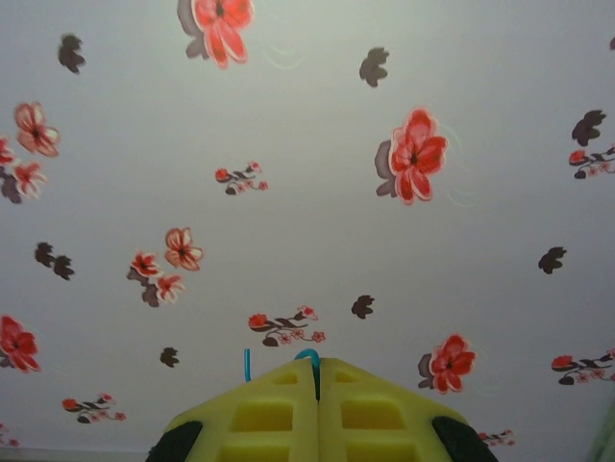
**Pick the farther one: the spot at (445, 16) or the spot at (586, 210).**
The spot at (586, 210).

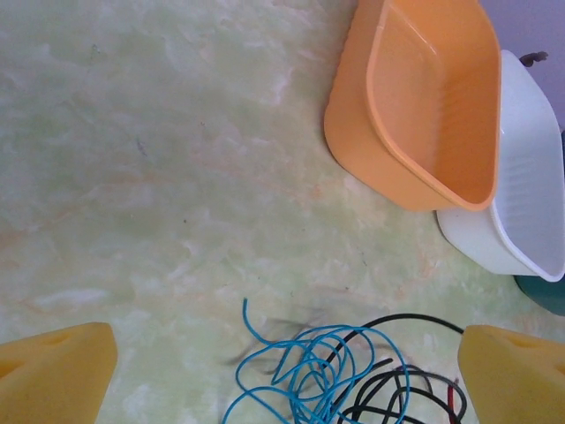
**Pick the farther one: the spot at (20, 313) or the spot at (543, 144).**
The spot at (543, 144).

